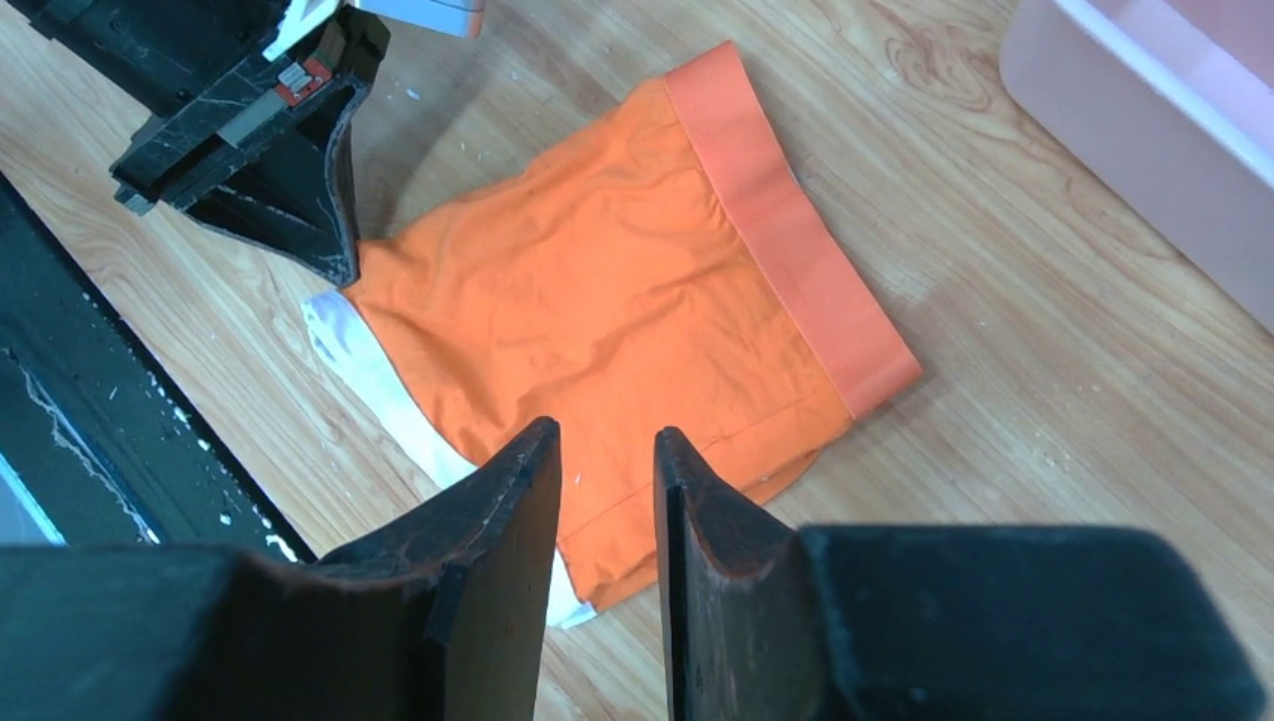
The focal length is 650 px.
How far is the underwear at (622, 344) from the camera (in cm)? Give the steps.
True span ≈ 21.4 cm
Edge pixels: (418, 463), (825, 227)
Apparent span = sqrt((825 - 418)^2 + (463 - 227)^2) = 470 px
Distance from the camera = focal length * true span / apparent span = 650 * 21.4 / 470 = 29.6 cm
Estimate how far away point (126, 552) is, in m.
0.034
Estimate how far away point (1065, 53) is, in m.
0.180
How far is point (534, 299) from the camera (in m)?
0.286
